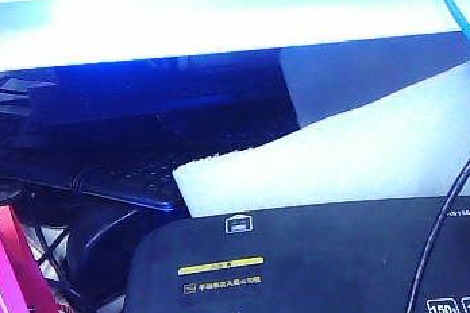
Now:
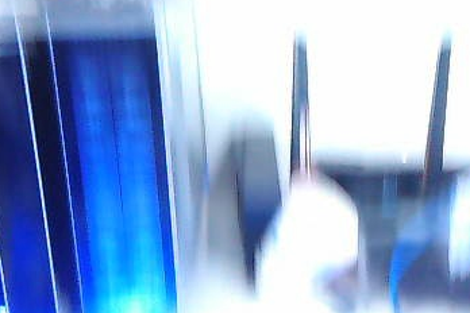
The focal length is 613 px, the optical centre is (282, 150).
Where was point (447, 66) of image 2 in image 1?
out of view
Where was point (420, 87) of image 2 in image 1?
out of view
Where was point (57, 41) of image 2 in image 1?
out of view
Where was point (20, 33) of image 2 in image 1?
out of view
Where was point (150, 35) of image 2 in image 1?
out of view
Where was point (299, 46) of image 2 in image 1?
out of view
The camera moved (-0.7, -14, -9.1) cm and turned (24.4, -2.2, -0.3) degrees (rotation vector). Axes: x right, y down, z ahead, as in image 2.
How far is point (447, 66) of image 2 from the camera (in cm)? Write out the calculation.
Same point in image 1: out of view, so can't triangulate
Depth by eye ≈ 59.7 cm
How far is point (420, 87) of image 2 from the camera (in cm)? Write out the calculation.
Same point in image 1: out of view, so can't triangulate
Depth by eye ≈ 91.4 cm
